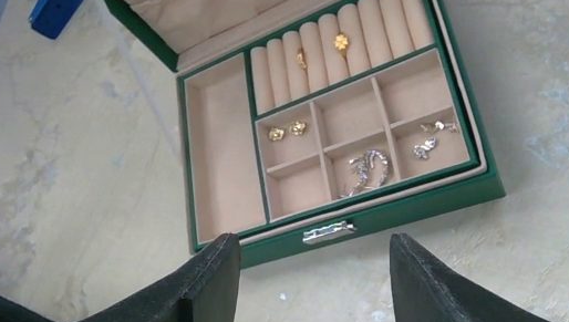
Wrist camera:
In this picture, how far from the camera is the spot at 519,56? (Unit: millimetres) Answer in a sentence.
In this image, the depth of the spot at 519,56 is roughly 345 mm.
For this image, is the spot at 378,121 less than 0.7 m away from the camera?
Yes.
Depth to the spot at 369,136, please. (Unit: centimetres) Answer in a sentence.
The camera sees the spot at 369,136 at a depth of 32.5 cm.
